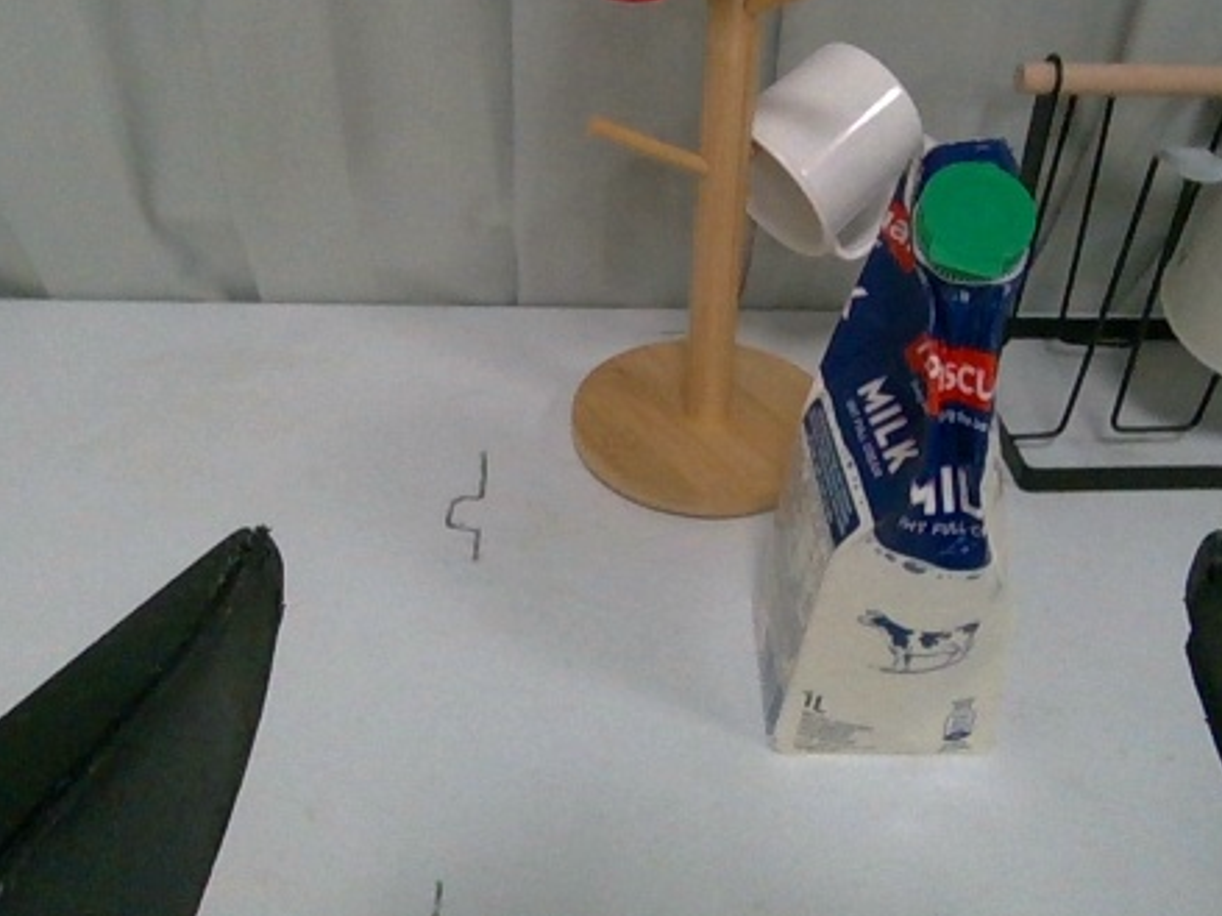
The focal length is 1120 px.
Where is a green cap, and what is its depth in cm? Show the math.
Location: (975, 207)
Edge pixels: (917, 221), (1034, 221)
Size in pixels = 1034 - 917 = 117 px
Physical size ≈ 3.0 cm
Distance from the camera = focal length · physical size / size in pixels = 1120 · 3.0 / 117 = 28.7 cm
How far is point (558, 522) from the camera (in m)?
0.480
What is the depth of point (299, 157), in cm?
55.6
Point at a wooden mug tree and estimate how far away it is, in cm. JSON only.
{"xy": [683, 421], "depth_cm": 51.8}
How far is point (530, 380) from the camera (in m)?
0.568
